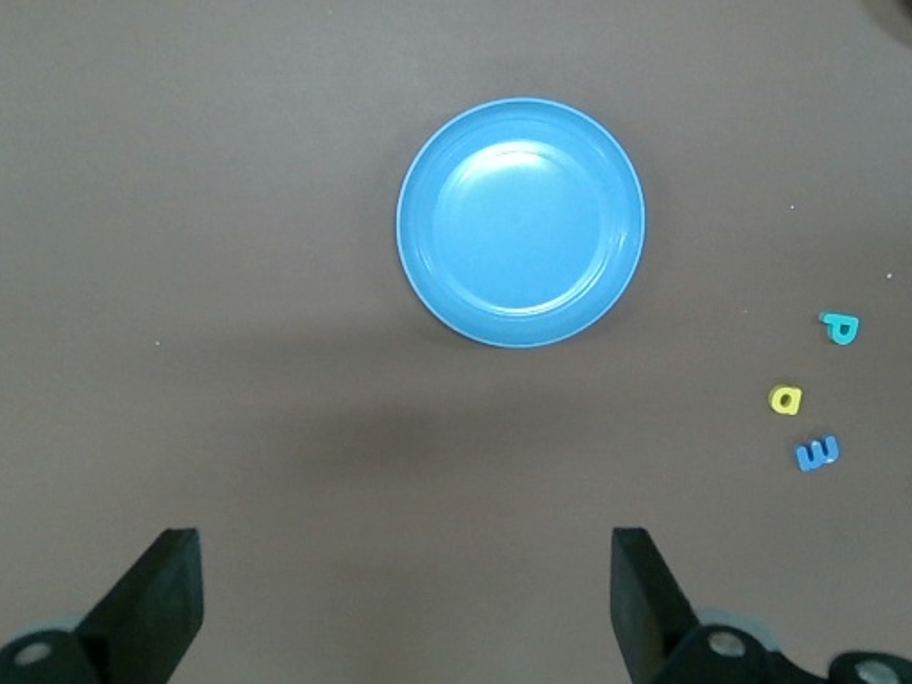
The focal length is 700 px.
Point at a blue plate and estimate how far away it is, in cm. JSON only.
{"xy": [521, 223], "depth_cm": 56.5}
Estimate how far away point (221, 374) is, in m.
0.579
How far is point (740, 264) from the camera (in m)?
0.587
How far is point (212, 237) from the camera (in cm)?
56.3
